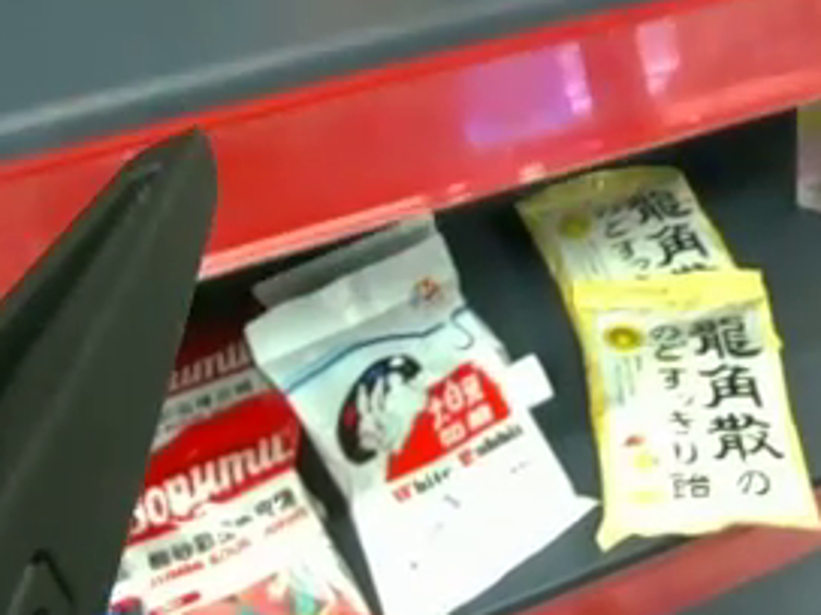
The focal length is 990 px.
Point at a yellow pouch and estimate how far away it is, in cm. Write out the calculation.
Pixel: (701, 462)
Endpoints: (591, 416), (786, 395)
Size in the image = sqrt((786 - 591)^2 + (416 - 395)^2) = 196 px
True size: about 12.5 cm
Distance = focal length * true size / size in the image = 990 * 12.5 / 196 = 63.1 cm
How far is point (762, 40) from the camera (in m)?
0.281
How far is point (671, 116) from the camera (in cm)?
27.9
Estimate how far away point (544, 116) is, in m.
0.267
